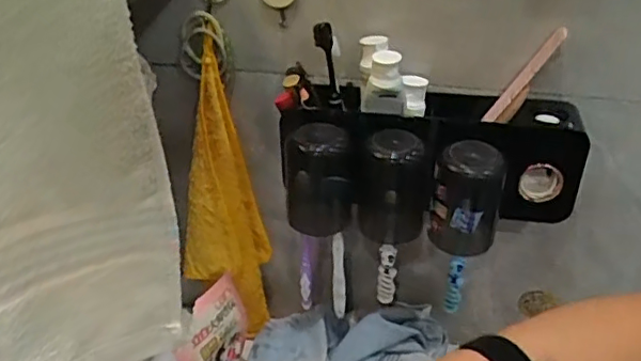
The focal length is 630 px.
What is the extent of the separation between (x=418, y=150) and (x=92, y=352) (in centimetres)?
33.6

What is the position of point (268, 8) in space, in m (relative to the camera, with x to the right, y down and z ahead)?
(-0.054, -0.178, 0.647)

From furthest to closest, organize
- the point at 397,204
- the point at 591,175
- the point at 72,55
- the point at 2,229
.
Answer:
the point at 591,175 > the point at 397,204 > the point at 2,229 > the point at 72,55

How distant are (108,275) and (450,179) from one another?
327mm

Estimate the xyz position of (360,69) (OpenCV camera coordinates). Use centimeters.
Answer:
(4.1, -11.4, 64.2)

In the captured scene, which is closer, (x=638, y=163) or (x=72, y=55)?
(x=72, y=55)

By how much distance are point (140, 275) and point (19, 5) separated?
17.2 centimetres

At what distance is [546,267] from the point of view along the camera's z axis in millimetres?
765

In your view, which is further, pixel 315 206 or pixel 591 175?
pixel 591 175

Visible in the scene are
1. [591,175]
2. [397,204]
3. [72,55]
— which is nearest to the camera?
[72,55]

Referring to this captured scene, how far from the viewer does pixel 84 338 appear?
14.74 inches

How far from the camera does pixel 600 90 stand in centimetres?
65.2

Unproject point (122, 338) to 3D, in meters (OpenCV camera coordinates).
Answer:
(-0.123, 0.098, 0.387)

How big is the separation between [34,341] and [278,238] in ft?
1.53

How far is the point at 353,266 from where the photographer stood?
0.82m

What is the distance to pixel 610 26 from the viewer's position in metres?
0.65

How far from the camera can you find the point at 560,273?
0.76m

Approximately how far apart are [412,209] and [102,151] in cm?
37.1

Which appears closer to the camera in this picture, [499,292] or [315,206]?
[315,206]

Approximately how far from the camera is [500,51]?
0.68 metres

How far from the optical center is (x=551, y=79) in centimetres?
63.9

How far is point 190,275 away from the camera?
0.82 metres

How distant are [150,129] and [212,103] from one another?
1.203ft
